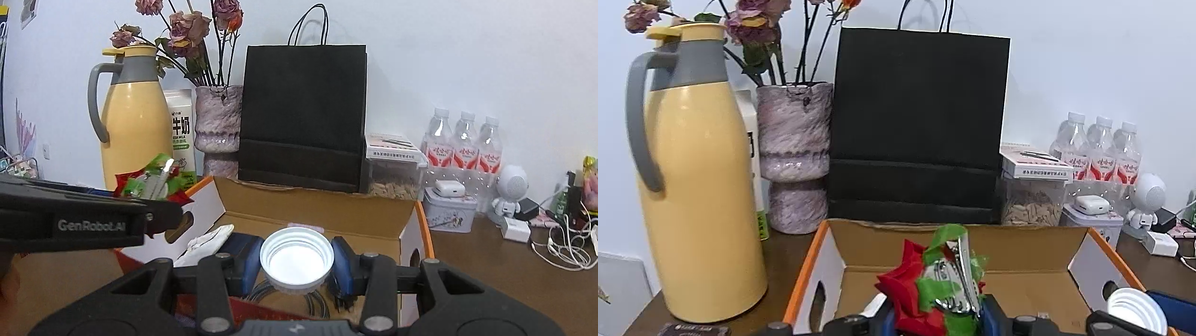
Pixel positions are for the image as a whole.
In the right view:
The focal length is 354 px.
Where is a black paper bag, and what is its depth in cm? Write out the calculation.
Location: (920, 124)
Opposite edges: (831, 122), (1000, 133)
Span in pixels = √((1000 − 831)² + (133 − 122)²) = 169 px
Actual span ≈ 24.9 cm
Distance = focal length × actual span / span in pixels = 354 × 24.9 / 169 = 52.2 cm
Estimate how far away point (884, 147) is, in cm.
50.5
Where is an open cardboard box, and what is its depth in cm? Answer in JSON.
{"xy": [1027, 257], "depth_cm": 43.2}
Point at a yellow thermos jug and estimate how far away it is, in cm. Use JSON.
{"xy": [698, 181], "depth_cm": 27.1}
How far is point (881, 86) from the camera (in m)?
0.474
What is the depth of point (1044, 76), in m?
0.584
